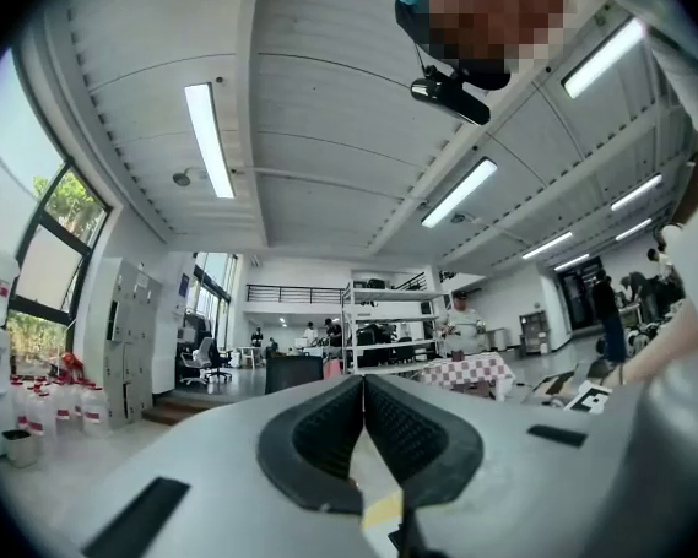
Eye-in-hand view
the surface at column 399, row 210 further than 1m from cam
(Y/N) Y.
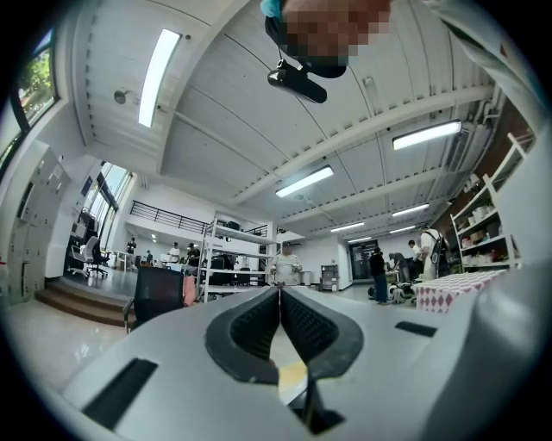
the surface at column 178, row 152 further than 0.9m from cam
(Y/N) Y.
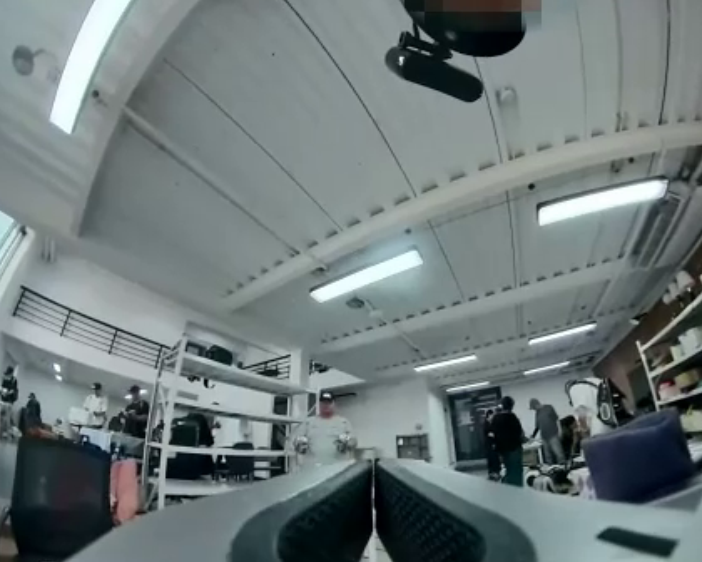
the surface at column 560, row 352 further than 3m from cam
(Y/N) Y.
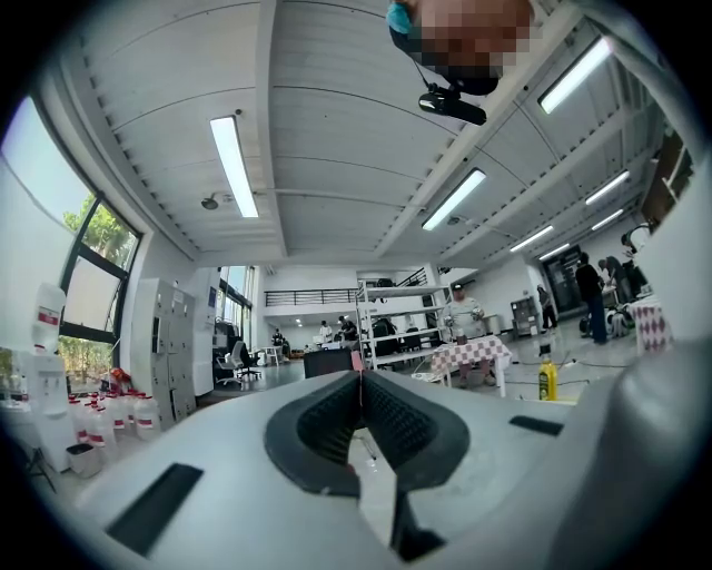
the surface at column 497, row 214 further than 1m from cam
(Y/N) Y.
